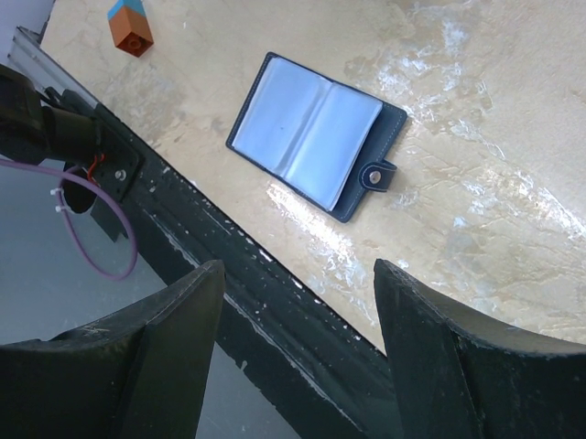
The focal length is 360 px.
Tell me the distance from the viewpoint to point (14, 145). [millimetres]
Roughly 368 mm
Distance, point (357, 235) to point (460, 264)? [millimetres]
Roughly 84 mm
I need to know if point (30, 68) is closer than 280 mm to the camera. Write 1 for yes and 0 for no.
0
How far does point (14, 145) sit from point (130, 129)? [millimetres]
Roughly 126 mm
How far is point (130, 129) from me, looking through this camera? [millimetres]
Roughly 457 mm
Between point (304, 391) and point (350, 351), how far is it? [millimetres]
Roughly 60 mm
